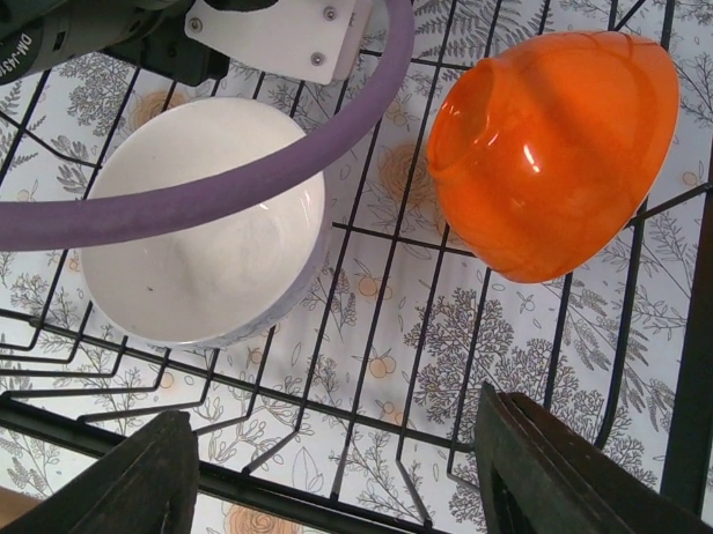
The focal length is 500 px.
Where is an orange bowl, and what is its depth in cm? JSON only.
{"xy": [548, 153], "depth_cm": 18.8}
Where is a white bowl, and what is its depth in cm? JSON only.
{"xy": [206, 274], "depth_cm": 27.1}
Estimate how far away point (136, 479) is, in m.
0.066
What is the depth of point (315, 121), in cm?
32.4
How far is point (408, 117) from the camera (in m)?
0.319
